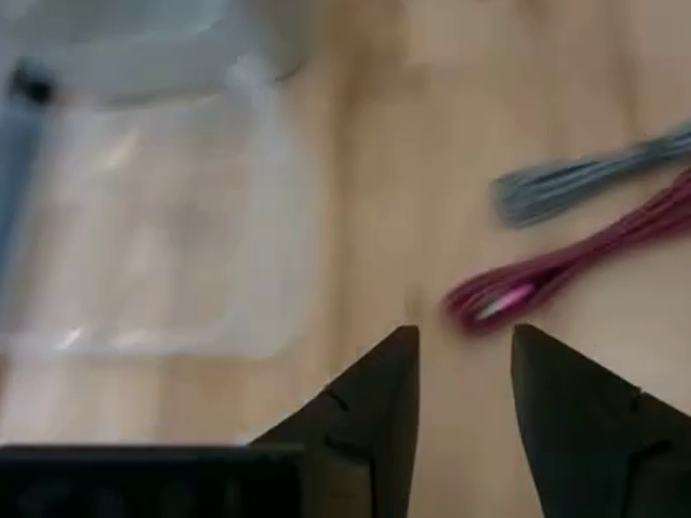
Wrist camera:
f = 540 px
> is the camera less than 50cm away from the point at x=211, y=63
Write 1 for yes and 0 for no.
1
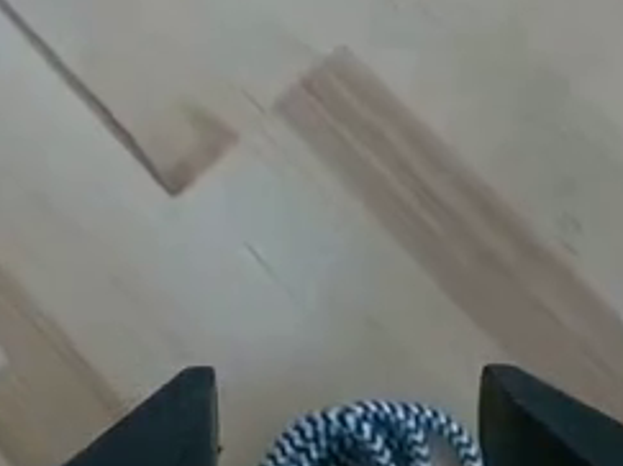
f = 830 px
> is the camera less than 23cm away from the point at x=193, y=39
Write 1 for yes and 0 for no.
1
